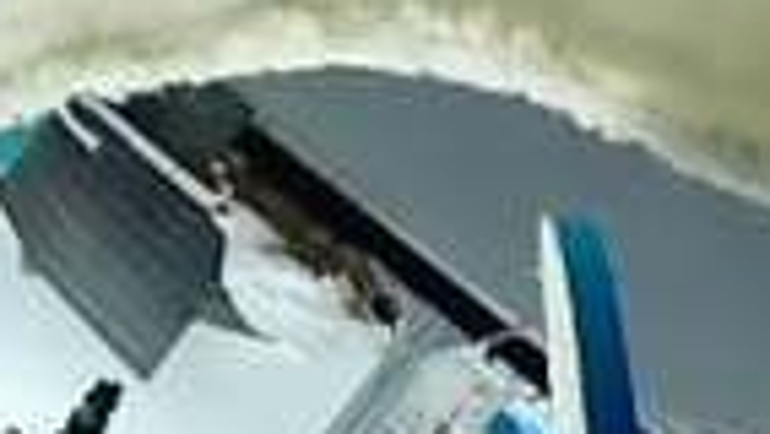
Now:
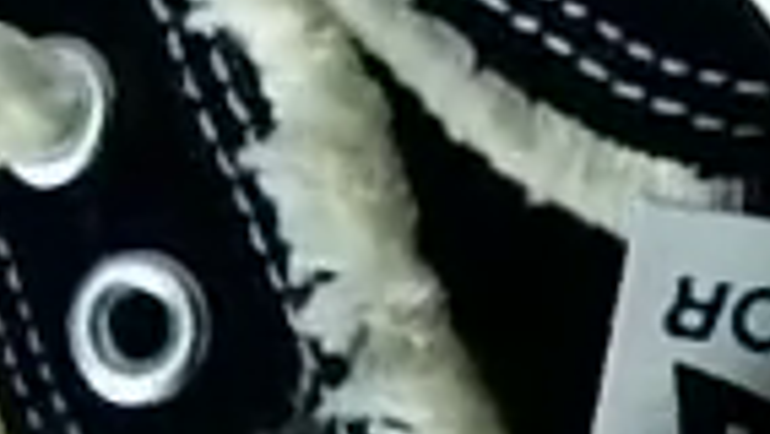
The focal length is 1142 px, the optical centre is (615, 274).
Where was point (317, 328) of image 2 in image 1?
out of view
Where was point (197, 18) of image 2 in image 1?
out of view
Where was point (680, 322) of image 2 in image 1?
out of view
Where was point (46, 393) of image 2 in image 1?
out of view
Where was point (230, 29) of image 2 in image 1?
out of view
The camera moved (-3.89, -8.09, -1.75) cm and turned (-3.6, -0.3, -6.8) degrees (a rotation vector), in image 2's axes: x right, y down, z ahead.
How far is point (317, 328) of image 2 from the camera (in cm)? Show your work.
Same point in image 1: out of view, so can't triangulate
Depth by eye ≈ 7.8 cm
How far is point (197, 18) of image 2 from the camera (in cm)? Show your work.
Same point in image 1: out of view, so can't triangulate
Depth by eye ≈ 7.5 cm
